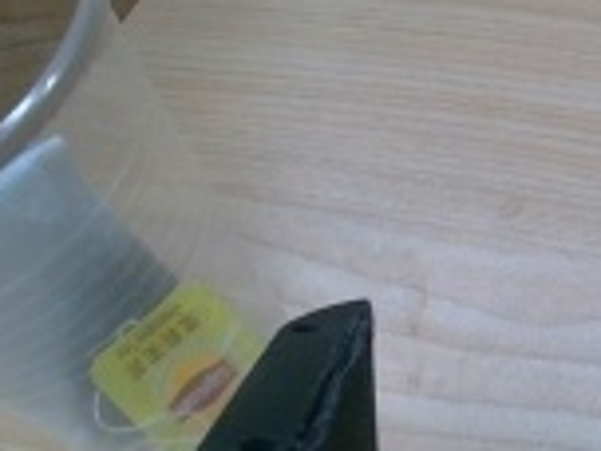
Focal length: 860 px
farther from lens, pixel (x=539, y=207) or pixel (x=29, y=199) = Pixel (x=539, y=207)
pixel (x=539, y=207)–pixel (x=215, y=156) distance = 9.0 cm
which nearer pixel (x=235, y=85) vs pixel (x=425, y=346) = Pixel (x=425, y=346)
dist pixel (x=425, y=346) to pixel (x=266, y=239) = 5.3 cm
pixel (x=215, y=156) z-depth = 23.9 cm
